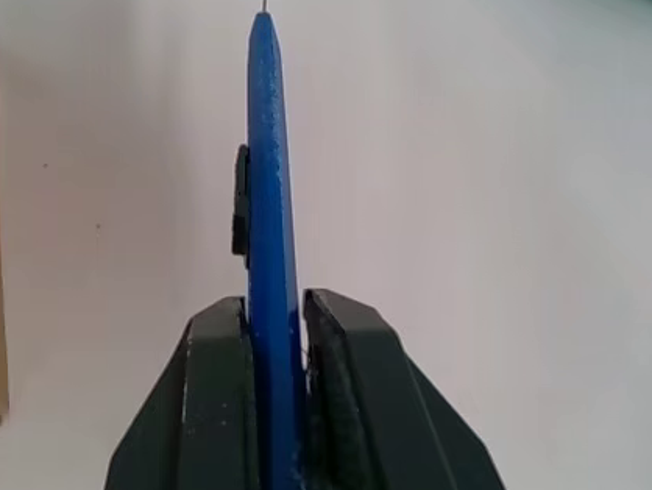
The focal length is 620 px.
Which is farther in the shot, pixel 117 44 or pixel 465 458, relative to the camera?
pixel 117 44

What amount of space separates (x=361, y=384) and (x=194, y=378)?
1.9cm

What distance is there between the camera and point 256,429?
0.229 feet

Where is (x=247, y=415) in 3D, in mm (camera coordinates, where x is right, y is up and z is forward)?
(-8, -18, 64)

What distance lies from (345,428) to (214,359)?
0.67 inches

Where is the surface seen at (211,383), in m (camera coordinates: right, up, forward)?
(-0.013, -0.015, 0.067)

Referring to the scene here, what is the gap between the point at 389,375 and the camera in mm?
70

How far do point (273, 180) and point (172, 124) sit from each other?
5.24 inches

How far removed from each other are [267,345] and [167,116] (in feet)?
0.534

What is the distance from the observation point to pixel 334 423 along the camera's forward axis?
0.069m

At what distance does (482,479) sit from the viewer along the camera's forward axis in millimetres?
63

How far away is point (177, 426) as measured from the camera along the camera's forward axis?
0.063 meters

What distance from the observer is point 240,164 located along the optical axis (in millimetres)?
105

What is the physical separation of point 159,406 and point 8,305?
0.450 ft

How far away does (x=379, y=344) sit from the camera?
0.246 ft

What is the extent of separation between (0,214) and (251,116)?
0.409 ft

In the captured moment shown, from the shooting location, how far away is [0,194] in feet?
0.639

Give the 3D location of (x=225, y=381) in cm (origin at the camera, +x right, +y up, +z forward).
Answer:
(-1.1, -1.5, 6.8)

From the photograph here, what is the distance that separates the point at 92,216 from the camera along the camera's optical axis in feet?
0.649
